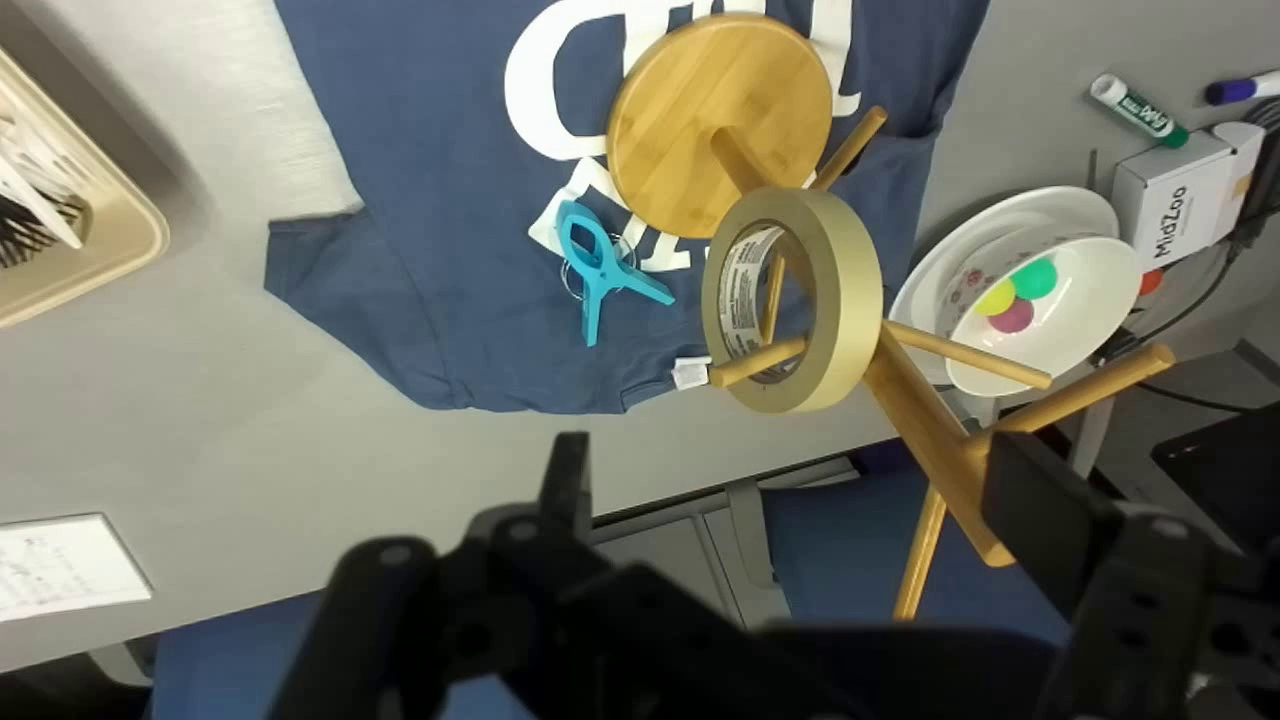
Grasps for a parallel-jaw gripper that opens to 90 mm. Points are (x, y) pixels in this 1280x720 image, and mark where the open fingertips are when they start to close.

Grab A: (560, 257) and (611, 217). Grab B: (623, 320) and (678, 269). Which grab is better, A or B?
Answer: A

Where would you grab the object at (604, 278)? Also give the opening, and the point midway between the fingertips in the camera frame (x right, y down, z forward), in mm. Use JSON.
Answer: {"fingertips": [[564, 282], [631, 245]], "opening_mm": 60, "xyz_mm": [-35, -75, 565]}

